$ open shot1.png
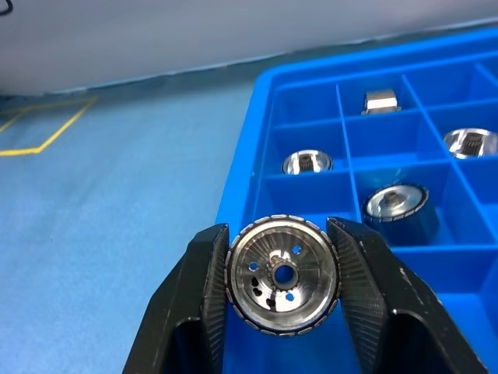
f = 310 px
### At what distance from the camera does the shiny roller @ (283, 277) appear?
100 mm

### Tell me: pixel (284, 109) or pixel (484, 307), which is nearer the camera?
pixel (484, 307)

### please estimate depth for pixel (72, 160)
347 mm

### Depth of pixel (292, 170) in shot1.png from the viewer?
195 mm

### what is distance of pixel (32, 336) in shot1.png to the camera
187 mm

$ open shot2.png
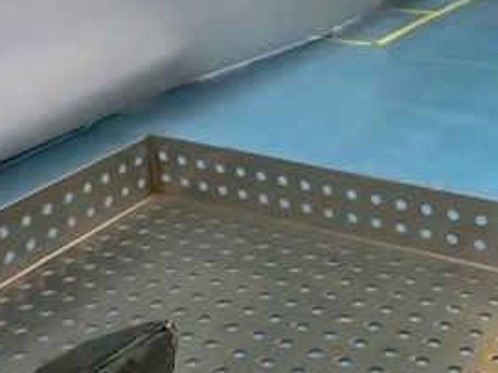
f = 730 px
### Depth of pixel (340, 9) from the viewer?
959 mm

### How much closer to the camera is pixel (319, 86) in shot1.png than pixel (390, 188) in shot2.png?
169 mm

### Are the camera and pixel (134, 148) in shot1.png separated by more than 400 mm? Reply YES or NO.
NO

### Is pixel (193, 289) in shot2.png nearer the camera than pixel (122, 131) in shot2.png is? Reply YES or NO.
YES

